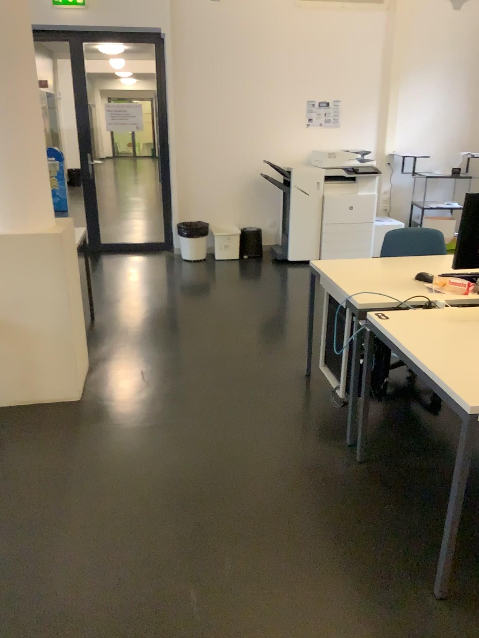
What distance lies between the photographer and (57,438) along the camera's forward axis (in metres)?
2.63

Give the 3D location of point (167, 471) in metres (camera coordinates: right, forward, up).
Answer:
(-0.32, 2.39, -0.71)

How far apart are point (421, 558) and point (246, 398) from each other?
1324 millimetres

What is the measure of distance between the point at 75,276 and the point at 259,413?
1224 mm

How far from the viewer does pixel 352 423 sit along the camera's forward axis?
247 cm

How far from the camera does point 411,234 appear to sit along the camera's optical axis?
324 cm

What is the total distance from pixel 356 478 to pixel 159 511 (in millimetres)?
861

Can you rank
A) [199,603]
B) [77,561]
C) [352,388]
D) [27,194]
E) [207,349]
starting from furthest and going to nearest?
1. [207,349]
2. [27,194]
3. [352,388]
4. [77,561]
5. [199,603]

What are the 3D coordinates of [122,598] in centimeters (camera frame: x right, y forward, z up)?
(-38, 176, -95)

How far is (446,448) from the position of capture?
2.51 metres

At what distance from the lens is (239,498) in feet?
7.29

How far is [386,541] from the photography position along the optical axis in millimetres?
1990

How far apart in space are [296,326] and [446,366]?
7.97ft

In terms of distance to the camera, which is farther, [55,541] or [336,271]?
[336,271]

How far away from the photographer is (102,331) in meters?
3.95

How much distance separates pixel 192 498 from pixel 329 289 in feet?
3.86

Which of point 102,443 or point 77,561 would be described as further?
point 102,443

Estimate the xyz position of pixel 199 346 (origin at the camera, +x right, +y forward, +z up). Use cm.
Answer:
(-27, 372, -24)

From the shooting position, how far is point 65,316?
9.33 feet

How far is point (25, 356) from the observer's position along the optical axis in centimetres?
290

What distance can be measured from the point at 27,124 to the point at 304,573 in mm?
2335

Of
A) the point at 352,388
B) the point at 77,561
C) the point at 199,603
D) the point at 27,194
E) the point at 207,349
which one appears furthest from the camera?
the point at 207,349
